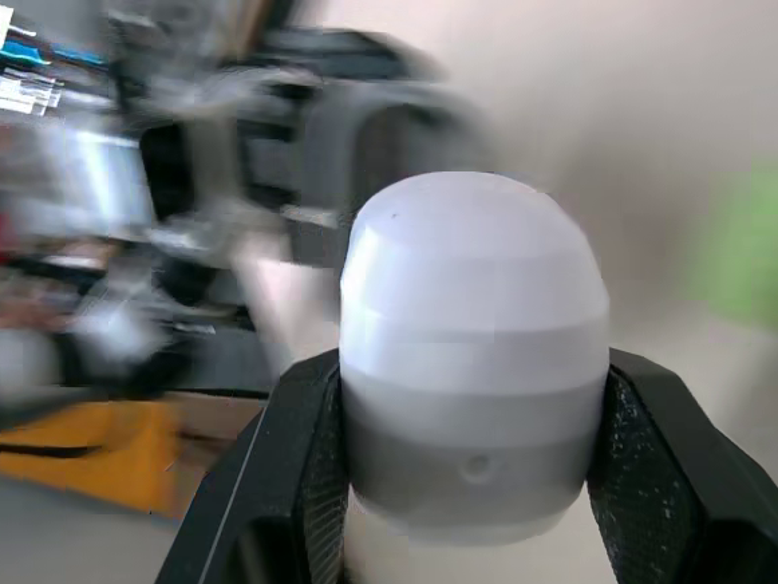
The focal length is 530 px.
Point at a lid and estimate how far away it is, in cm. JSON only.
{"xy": [477, 348], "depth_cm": 7.0}
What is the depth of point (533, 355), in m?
0.071
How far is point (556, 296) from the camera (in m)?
0.073
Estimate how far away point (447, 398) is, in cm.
7.2
